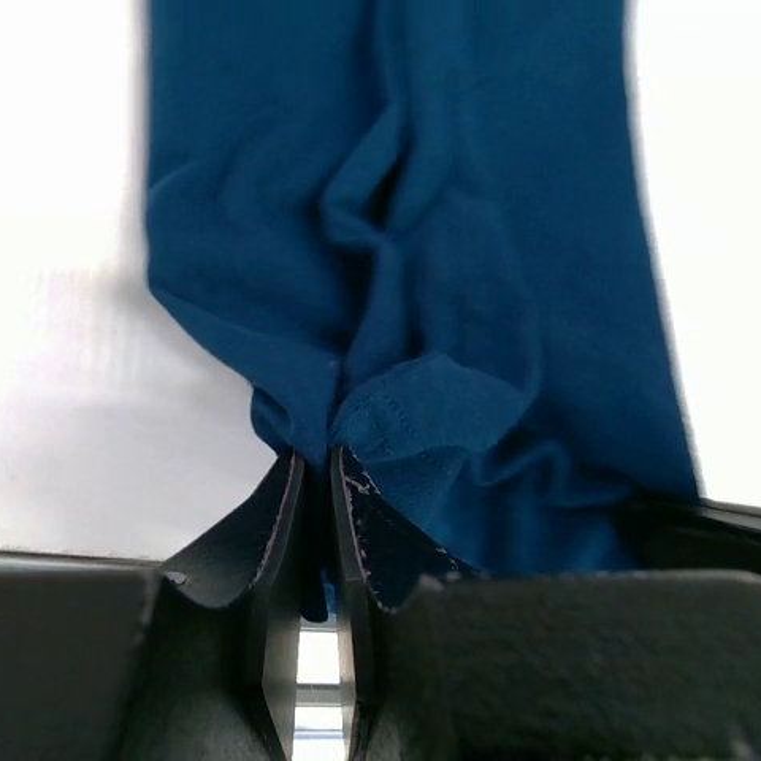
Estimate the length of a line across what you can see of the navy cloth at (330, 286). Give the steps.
Actual span: about 16.1 cm
Edge pixels: (151, 286), (653, 286)
Span in the image = 653 - 151 = 502 px
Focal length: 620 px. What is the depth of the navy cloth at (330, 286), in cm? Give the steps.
Distance from the camera = focal length * actual span / span in the image = 620 * 16.1 / 502 = 19.9 cm
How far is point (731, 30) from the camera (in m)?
0.253
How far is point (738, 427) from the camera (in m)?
0.268
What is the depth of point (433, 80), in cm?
20.0
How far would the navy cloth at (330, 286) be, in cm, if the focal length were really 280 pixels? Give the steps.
Distance from the camera = focal length * actual span / span in the image = 280 * 16.1 / 502 = 9.0 cm
